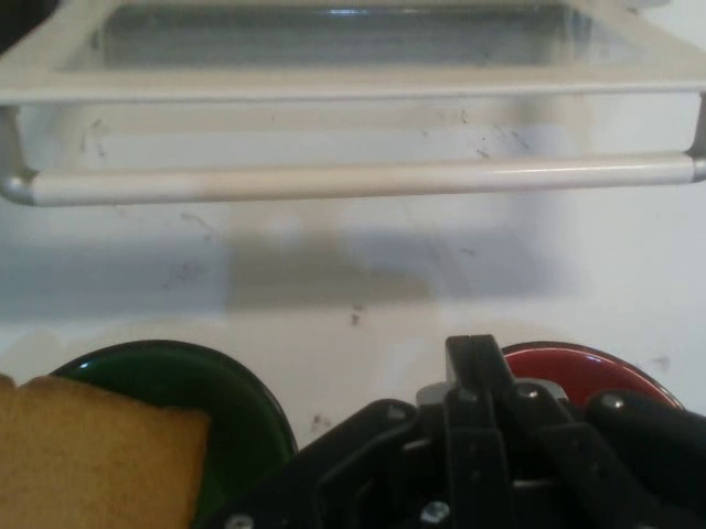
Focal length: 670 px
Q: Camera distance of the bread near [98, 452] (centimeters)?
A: 32.1cm.
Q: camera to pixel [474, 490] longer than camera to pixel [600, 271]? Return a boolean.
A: False
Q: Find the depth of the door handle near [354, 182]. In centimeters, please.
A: I'd say 33.7cm.
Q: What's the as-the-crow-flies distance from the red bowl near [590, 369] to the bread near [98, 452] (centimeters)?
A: ~26.1cm
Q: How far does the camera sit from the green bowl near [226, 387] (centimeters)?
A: Roughly 34.7cm.
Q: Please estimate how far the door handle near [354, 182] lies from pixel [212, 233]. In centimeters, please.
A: That's roughly 15.4cm.
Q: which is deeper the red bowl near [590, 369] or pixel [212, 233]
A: Pixel [212, 233].
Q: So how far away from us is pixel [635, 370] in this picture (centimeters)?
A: Somewhere near 37.1cm.
